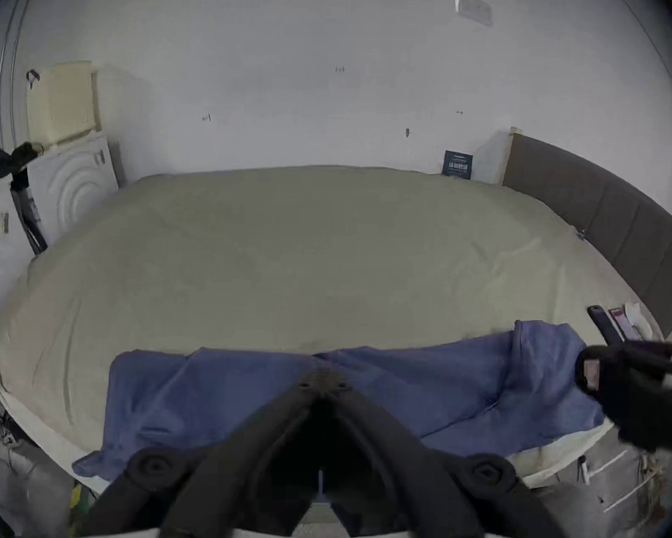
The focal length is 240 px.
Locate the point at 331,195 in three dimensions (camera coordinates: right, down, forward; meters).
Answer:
(-0.014, -0.218, 0.693)

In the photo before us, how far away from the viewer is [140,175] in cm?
102.4

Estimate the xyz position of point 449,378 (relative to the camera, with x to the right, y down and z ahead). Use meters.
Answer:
(0.125, 0.119, 0.228)

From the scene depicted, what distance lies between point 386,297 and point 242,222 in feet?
1.226

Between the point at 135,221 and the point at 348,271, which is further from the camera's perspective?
the point at 135,221

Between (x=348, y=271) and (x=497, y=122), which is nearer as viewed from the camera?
(x=348, y=271)

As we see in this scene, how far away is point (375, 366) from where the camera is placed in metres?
0.238

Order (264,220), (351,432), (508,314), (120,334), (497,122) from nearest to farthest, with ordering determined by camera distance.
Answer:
1. (351,432)
2. (120,334)
3. (508,314)
4. (264,220)
5. (497,122)

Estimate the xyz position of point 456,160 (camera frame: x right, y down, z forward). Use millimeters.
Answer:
(644, -572, 1096)

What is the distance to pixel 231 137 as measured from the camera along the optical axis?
983 mm

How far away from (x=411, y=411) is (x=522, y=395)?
0.457 feet

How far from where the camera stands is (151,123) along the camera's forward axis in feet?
2.841

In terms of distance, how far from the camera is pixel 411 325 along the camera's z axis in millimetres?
317

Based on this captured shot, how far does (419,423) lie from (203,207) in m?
0.698

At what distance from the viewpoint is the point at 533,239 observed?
541mm

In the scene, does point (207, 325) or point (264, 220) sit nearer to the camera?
point (207, 325)

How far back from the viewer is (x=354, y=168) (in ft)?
3.344

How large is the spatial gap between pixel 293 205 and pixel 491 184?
104.4 cm

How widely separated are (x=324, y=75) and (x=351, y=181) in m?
0.557

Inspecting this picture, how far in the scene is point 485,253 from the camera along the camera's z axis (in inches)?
18.59

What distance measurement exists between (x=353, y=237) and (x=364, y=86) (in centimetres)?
86.0

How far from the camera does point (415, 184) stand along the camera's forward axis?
84.9 cm

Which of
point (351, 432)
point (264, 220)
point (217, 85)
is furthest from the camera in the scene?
point (217, 85)
